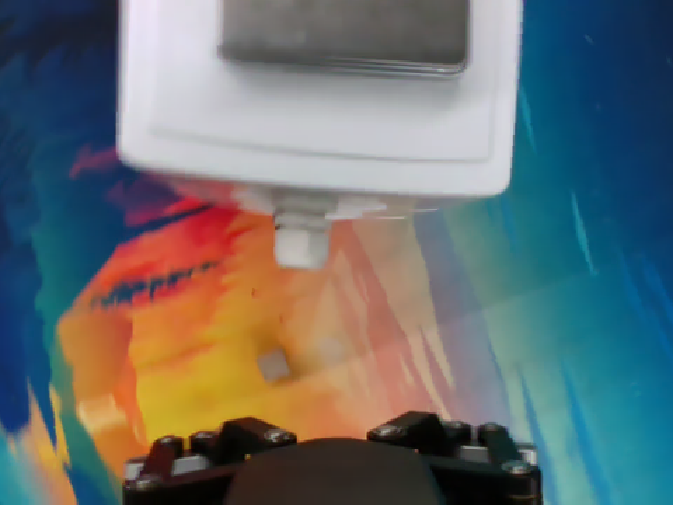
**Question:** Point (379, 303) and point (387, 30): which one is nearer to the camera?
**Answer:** point (387, 30)

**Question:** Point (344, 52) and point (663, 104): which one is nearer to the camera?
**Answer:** point (344, 52)

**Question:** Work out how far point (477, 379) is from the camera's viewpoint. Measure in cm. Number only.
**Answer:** 48.4

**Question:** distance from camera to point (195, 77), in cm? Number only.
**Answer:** 26.5

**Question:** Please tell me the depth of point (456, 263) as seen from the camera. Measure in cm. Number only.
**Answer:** 48.1

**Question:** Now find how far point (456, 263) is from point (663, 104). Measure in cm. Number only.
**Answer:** 20.5

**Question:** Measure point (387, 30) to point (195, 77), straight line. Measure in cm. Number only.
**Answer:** 8.2

